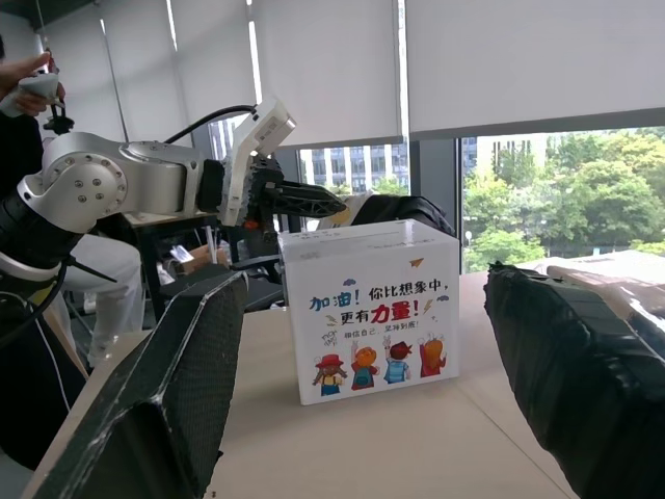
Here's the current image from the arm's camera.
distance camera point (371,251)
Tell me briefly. Relative to the camera, point (371,251) sits at a depth of 37 centimeters.
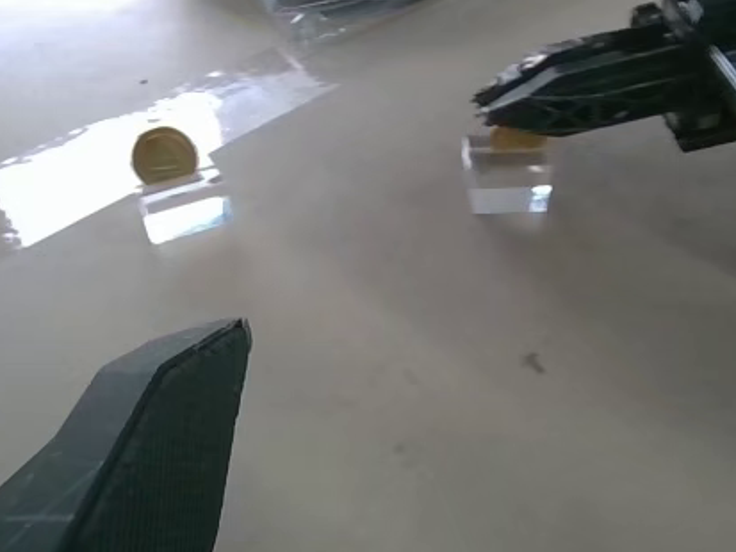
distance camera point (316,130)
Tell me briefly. Relative to the camera, point (316,130) sits at a depth of 31 centimeters.
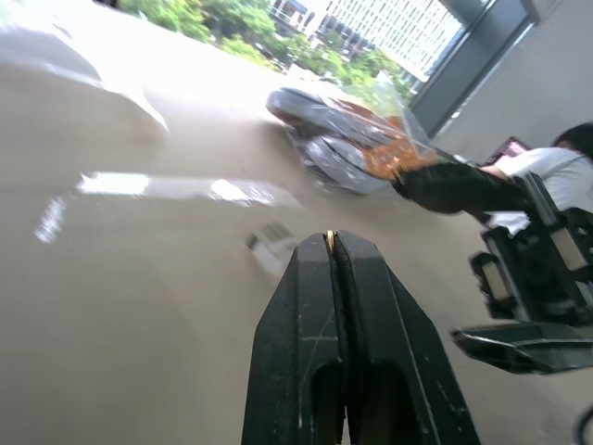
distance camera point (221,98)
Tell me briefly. Relative to the camera, point (221,98) sits at a depth of 47 centimeters.
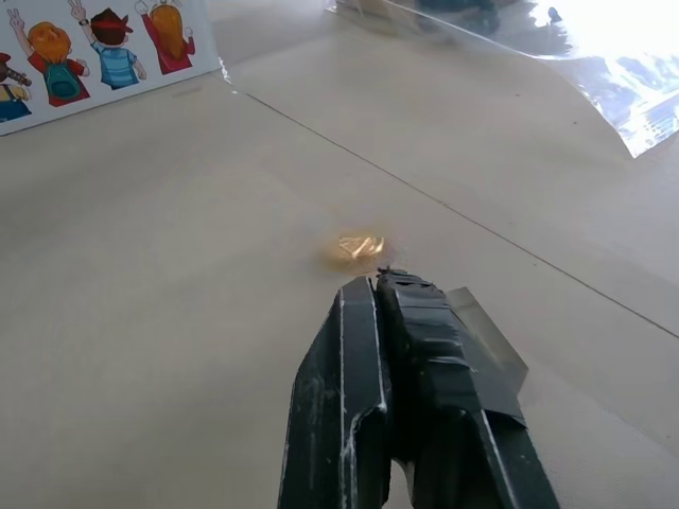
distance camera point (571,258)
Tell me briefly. Relative to the camera, point (571,258) sits at a depth of 15 centimeters.
